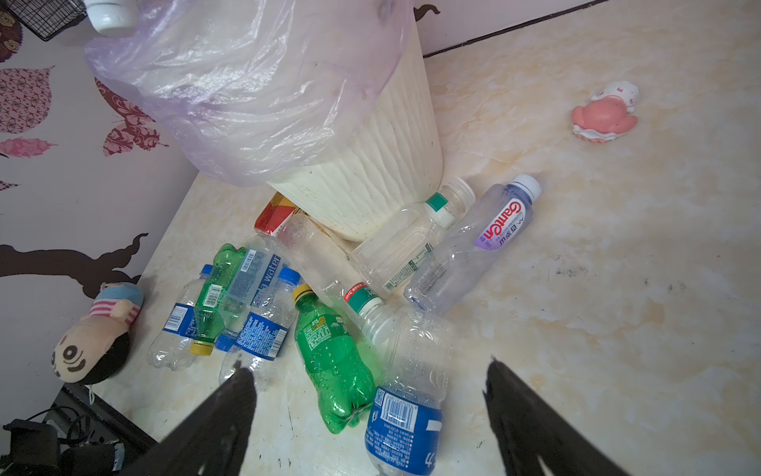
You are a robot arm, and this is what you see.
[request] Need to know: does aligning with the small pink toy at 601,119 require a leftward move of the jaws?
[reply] No.
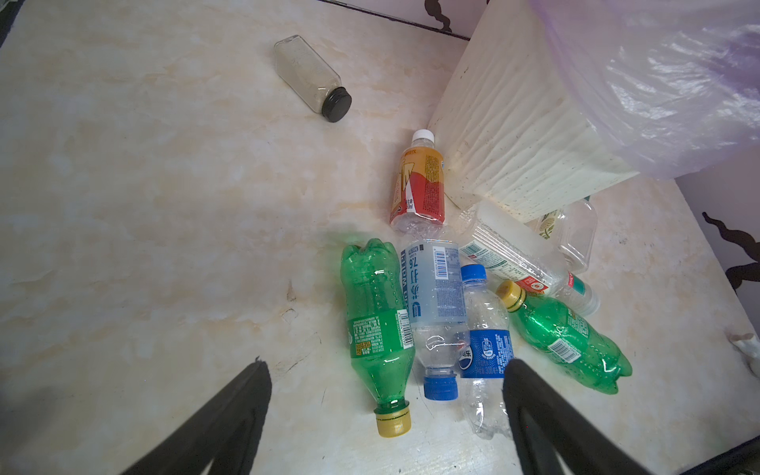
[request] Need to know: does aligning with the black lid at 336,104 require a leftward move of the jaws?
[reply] Yes.
